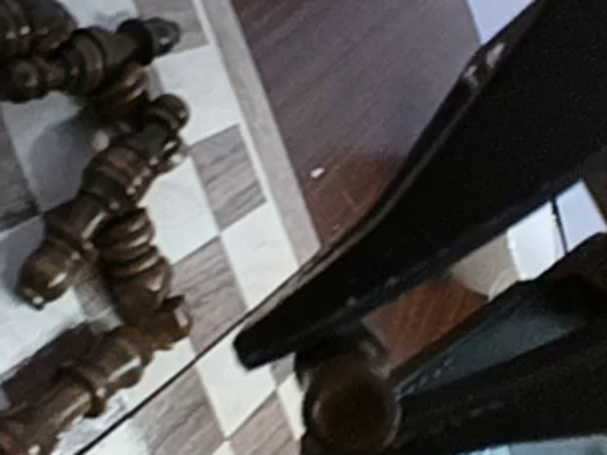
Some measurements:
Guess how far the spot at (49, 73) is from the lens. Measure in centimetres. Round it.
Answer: 15 cm.
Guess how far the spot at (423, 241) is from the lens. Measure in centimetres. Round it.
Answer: 9 cm.
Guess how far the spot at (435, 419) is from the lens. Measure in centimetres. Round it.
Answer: 10 cm.
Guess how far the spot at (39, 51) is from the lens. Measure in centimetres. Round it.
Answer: 15 cm.
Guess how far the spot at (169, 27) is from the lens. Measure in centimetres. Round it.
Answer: 19 cm.
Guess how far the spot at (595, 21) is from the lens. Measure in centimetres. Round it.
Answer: 8 cm.
